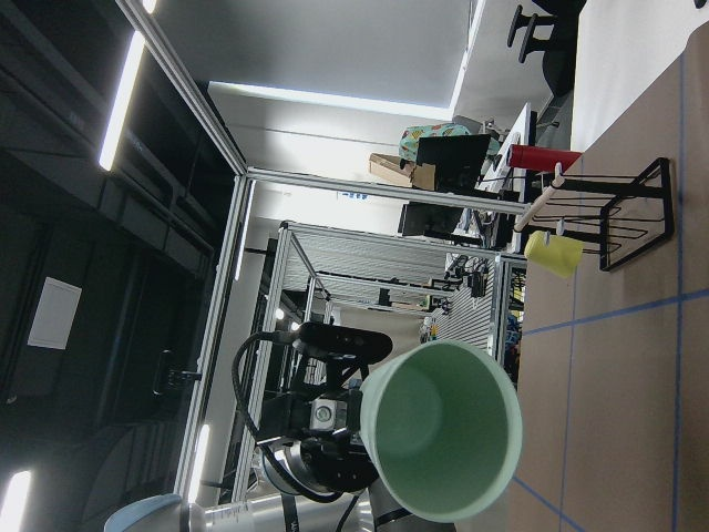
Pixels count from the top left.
farther from camera: pixel [584, 272] or pixel [284, 248]?
A) pixel [584, 272]
B) pixel [284, 248]
Answer: B) pixel [284, 248]
How far is pixel [431, 149] from where the picture was taken?
A) 485.4 centimetres
B) 236.9 centimetres
Answer: B) 236.9 centimetres
Tell me which of pixel [480, 255] and pixel [390, 402] sits nearer to the lens.
A) pixel [390, 402]
B) pixel [480, 255]
Answer: A) pixel [390, 402]
Guess how far pixel [424, 451] is from the lens.
A) 51.6 centimetres
B) 29.8 centimetres
Answer: B) 29.8 centimetres
Camera-to-pixel [682, 405] range?
A) 69.2 centimetres
B) 33.3 centimetres
Answer: A) 69.2 centimetres
What is the Euclidean distance between pixel [390, 402] and pixel [284, 248]?
A) 199.4 centimetres
B) 931.0 centimetres
C) 430.9 centimetres
Answer: A) 199.4 centimetres
